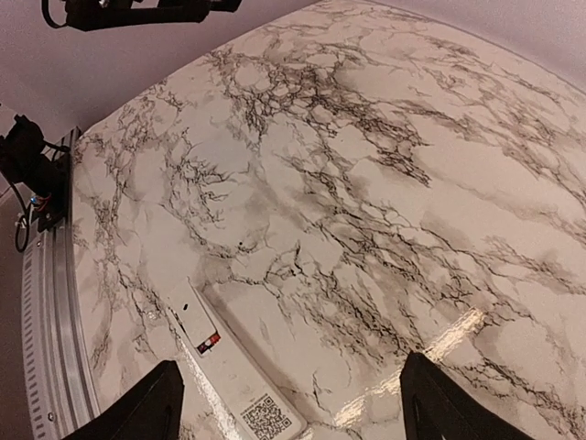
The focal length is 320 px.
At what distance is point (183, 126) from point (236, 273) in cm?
27.5

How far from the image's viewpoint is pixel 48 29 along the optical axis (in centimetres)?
43.2

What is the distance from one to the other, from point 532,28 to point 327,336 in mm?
532

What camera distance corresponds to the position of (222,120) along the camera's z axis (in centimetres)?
42.4

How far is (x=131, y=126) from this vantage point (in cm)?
50.6

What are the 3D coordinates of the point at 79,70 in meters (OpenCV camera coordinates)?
(-0.443, -0.316, 0.525)

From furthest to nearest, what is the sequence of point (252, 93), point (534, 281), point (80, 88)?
point (80, 88)
point (252, 93)
point (534, 281)

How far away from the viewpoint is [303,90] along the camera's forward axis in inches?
16.37

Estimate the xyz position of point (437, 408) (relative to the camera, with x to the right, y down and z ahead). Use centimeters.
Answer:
(4.0, 5.1, 6.7)

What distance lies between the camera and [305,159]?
0.336 metres

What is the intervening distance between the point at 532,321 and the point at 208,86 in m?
0.546

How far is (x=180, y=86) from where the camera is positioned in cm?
53.6

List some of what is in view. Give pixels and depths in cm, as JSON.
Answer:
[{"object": "remote", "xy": [230, 376], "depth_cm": 20.6}]

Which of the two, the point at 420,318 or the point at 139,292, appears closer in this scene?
the point at 420,318

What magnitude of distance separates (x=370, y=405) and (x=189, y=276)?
19.7 centimetres

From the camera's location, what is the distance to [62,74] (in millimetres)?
511

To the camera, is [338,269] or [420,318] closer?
[420,318]

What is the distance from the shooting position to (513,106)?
0.992 feet
